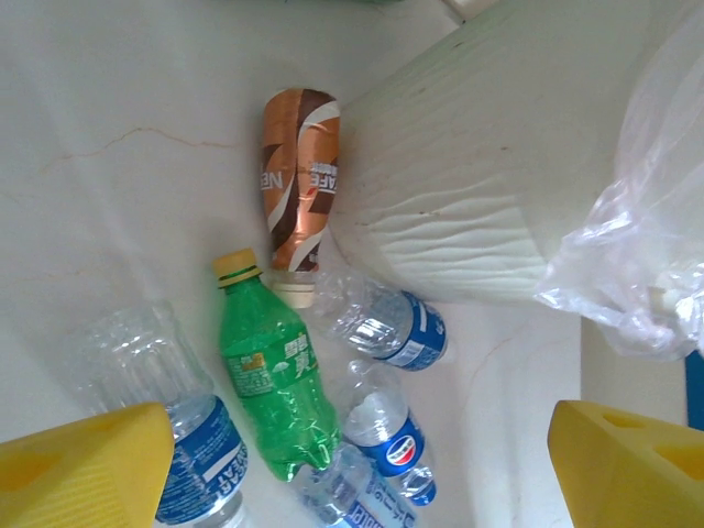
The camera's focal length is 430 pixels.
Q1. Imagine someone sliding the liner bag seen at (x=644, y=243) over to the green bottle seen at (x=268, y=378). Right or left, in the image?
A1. left

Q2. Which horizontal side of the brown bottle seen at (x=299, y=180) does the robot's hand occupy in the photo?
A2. right

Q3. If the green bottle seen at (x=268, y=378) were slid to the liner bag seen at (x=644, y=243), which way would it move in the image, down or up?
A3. up

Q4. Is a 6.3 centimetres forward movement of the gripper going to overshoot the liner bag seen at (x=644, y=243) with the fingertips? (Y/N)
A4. N

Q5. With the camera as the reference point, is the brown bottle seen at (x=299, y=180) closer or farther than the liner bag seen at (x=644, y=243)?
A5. farther

